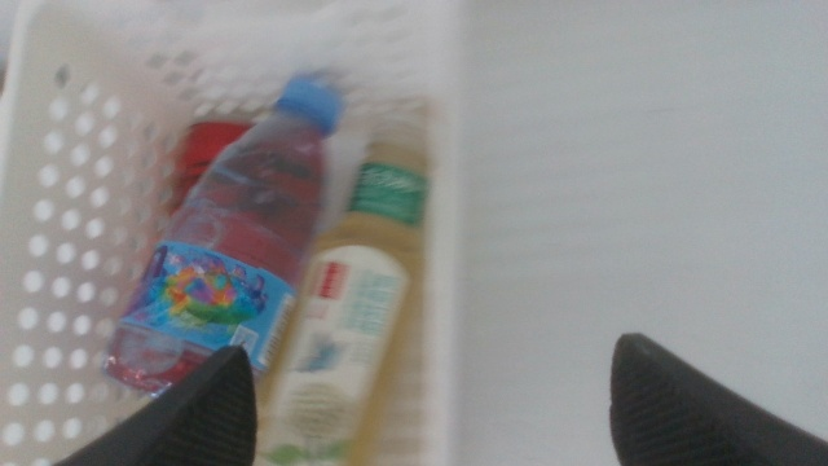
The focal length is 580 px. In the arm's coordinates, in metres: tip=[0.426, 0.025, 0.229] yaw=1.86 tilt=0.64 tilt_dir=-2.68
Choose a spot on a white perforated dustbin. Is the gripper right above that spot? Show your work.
White perforated dustbin: at (39, 194)
Where the gripper would land: (480, 376)
Offset right in the image ≈ -0.166 m
Offset up in the image ≈ 0.077 m
Image right, in the arm's axes = (cos(yaw), sin(yaw)) = (cos(1.86), sin(1.86)) = (-0.285, 0.958)
Image up, in the arm's axes = (-sin(yaw), cos(yaw)) = (-0.958, -0.285)
Move = offset right × image right + offset up × image up = -0.166 × (-0.285, 0.958) + 0.077 × (-0.958, -0.285) = (-0.026, -0.181) m
Goal = tip + move = (0.426, 0.025) + (-0.026, -0.181) = (0.400, -0.156) m
Length of the move = √((-0.026)² + (-0.181)²) = 0.183 m
Lined up (within 0.02 m)? 0.183 ≥ 0.02, so no
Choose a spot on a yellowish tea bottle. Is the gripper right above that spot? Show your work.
Yellowish tea bottle: at (352, 325)
Where the gripper would land: (480, 376)
Offset right in the image ≈ -0.051 m
Offset up in the image ≈ 0.024 m
Image right, in the arm's axes = (cos(yaw), sin(yaw)) = (cos(1.86), sin(1.86)) = (-0.285, 0.958)
Image up, in the arm's axes = (-sin(yaw), cos(yaw)) = (-0.958, -0.285)
Move = offset right × image right + offset up × image up = -0.051 × (-0.285, 0.958) + 0.024 × (-0.958, -0.285) = (-0.008, -0.056) m
Goal = tip + move = (0.426, 0.025) + (-0.008, -0.056) = (0.418, -0.031) m
Length of the move = √((-0.008)² + (-0.056)²) = 0.057 m
Lined up (within 0.02 m)? 0.057 ≥ 0.02, so no
